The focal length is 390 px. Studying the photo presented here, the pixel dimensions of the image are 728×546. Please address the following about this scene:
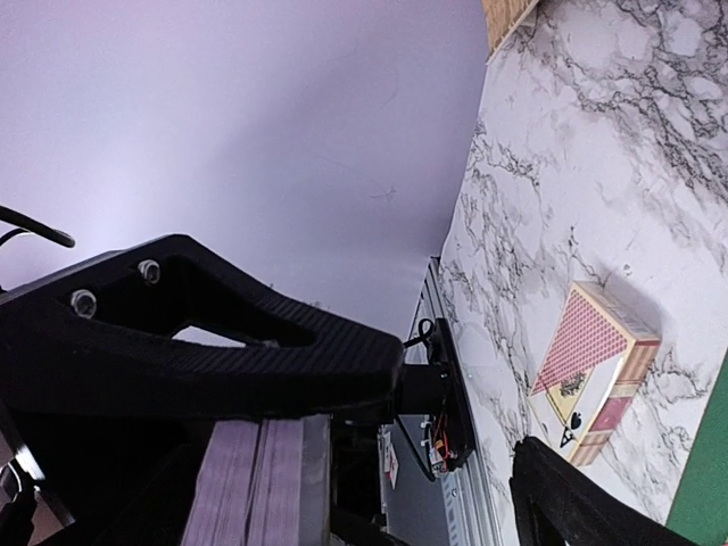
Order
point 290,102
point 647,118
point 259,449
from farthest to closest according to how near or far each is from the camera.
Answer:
point 290,102, point 647,118, point 259,449

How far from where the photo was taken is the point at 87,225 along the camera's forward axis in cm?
55.5

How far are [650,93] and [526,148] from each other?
154mm

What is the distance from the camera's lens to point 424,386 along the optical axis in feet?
1.419

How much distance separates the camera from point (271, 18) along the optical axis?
39.7 cm

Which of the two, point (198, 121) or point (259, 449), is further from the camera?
point (198, 121)

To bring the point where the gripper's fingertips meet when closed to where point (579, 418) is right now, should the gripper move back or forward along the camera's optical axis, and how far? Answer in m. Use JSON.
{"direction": "forward", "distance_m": 0.085}

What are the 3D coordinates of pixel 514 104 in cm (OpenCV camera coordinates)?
(15.3, -15.9, 33.0)

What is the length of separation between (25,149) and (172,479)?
67.8 centimetres

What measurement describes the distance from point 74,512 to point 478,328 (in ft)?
1.259

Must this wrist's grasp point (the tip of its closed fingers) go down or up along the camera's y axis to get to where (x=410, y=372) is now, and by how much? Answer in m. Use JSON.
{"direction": "down", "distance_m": 0.066}

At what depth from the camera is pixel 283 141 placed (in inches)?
19.49

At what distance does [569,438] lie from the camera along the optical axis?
0.184 m

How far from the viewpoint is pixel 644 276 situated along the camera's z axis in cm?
16.5

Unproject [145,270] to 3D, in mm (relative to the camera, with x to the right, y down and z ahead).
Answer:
(-50, 0, 84)

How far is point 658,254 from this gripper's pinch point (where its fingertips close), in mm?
174

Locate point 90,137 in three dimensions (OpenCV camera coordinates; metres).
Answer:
(-0.391, -0.197, 0.466)

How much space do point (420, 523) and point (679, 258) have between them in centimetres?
51.5

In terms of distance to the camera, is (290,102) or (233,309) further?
(290,102)

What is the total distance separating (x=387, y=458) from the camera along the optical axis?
0.776 m

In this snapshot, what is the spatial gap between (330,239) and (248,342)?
50.6 centimetres

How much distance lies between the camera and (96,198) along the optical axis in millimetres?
526

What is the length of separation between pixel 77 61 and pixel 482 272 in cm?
59.8

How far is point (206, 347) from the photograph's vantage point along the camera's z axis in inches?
2.45

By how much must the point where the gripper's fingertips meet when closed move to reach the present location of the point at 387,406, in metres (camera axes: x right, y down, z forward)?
(0.035, 0.099, 0.320)

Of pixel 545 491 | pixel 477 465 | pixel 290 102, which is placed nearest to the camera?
pixel 545 491
